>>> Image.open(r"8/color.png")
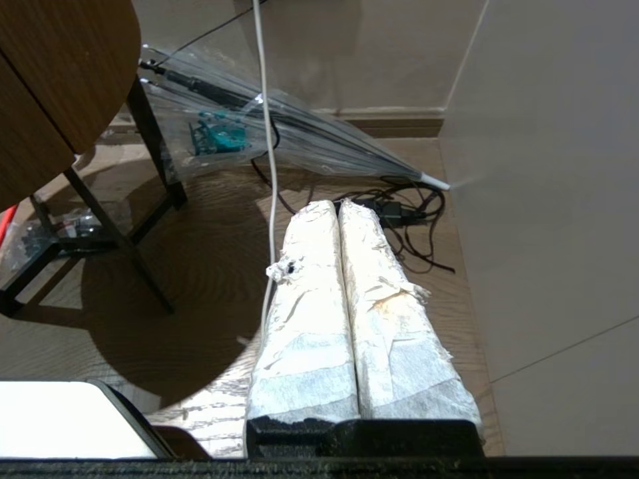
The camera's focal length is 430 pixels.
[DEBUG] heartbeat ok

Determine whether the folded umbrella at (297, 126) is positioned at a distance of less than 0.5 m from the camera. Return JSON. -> {"answer": false}
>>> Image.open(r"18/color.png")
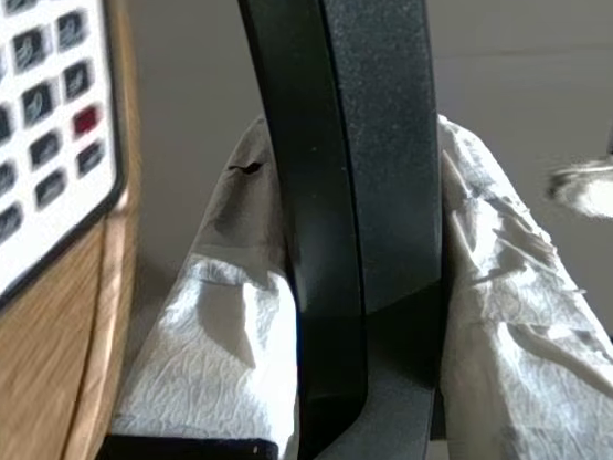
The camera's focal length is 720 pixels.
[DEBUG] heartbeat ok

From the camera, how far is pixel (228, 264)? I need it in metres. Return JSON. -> {"answer_m": 0.097}
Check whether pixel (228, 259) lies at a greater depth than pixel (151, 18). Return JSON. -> {"answer": false}
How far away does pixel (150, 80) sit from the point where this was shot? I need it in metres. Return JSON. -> {"answer_m": 0.811}
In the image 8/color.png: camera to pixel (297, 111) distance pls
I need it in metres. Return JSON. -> {"answer_m": 0.809}
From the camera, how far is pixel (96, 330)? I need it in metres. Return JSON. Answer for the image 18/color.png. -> {"answer_m": 0.300}
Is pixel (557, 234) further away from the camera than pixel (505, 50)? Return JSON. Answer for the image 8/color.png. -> {"answer": false}
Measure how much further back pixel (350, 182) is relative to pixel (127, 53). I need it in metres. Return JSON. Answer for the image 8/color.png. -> {"answer_m": 0.520}
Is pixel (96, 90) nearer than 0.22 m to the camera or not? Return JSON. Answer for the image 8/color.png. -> {"answer": false}
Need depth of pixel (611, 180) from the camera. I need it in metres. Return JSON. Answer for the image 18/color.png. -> {"answer_m": 0.308}
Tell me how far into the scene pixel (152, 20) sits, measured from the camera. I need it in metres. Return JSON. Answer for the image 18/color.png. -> {"answer_m": 0.774}
